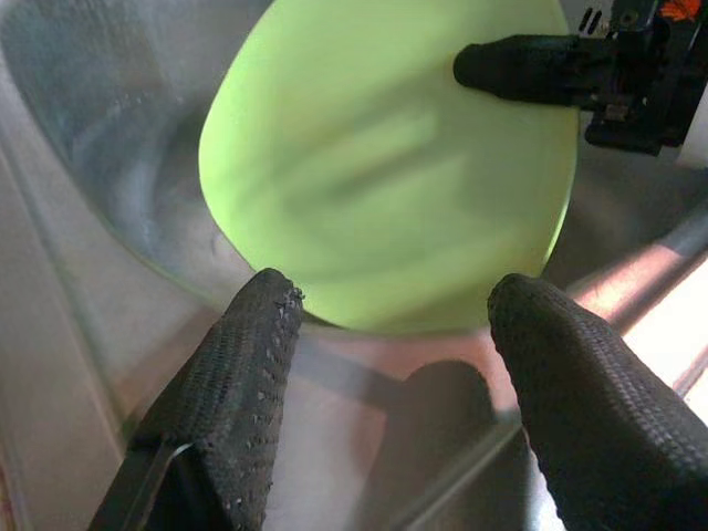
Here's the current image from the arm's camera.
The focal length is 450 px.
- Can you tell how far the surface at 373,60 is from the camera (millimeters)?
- 247 millimeters.
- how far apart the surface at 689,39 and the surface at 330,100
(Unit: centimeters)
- 17 centimeters.
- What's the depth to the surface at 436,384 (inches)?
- 4 inches.
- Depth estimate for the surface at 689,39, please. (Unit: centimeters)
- 16 centimeters.
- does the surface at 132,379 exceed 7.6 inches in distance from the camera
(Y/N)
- N.
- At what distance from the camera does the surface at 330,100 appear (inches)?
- 10 inches.
